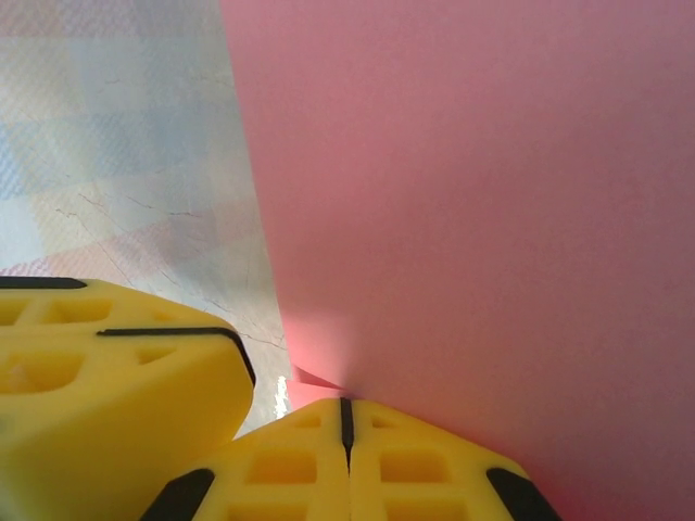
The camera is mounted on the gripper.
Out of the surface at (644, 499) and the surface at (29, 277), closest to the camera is the surface at (644, 499).
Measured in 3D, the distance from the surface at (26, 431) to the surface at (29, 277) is 49 mm.
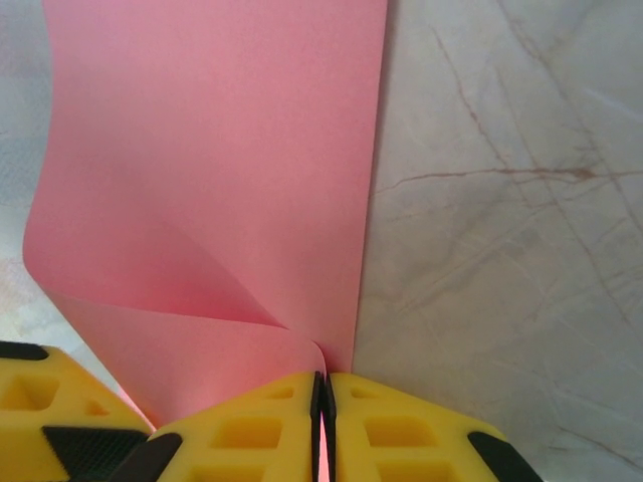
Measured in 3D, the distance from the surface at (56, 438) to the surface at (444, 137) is 98 mm.
